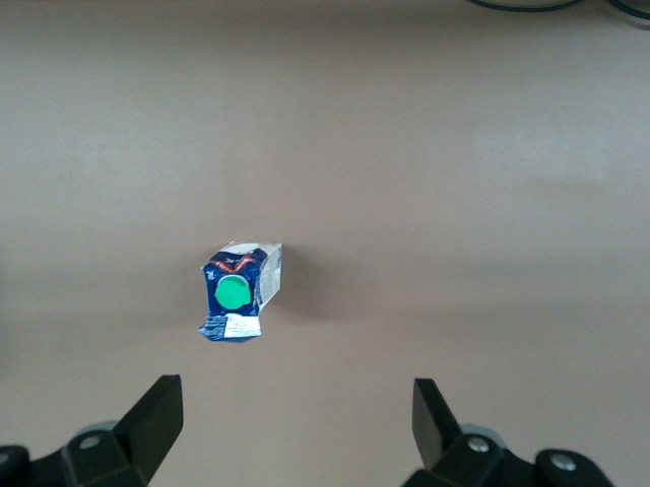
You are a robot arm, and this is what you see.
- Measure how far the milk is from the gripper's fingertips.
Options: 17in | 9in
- 9in
